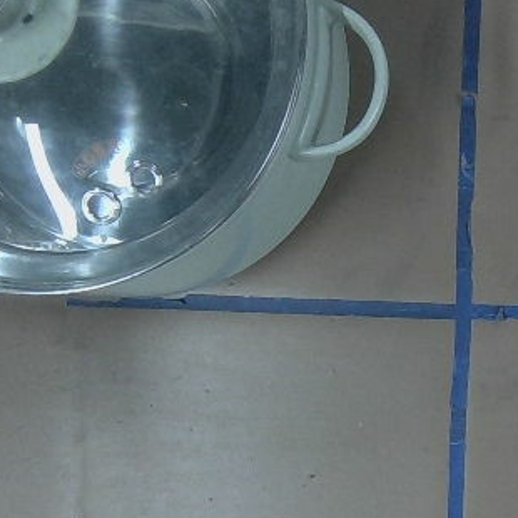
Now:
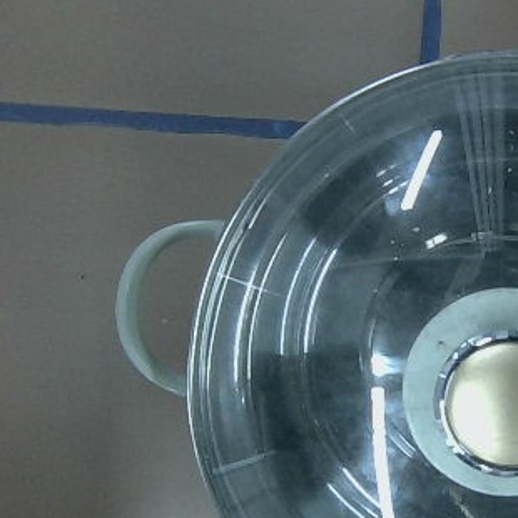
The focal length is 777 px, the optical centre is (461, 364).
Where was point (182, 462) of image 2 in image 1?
out of view
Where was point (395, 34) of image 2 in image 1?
out of view
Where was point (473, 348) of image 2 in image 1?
out of view
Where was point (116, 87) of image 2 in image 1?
out of view
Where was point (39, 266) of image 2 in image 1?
out of view
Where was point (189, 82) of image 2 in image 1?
out of view
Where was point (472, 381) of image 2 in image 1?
out of view
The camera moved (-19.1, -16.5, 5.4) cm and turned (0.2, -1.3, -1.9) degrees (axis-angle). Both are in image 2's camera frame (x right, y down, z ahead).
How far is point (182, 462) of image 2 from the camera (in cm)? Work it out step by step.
Same point in image 1: out of view, so can't triangulate
Estimated depth: about 44.2 cm
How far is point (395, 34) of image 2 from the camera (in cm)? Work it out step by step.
Same point in image 1: out of view, so can't triangulate
Estimated depth: about 41.5 cm
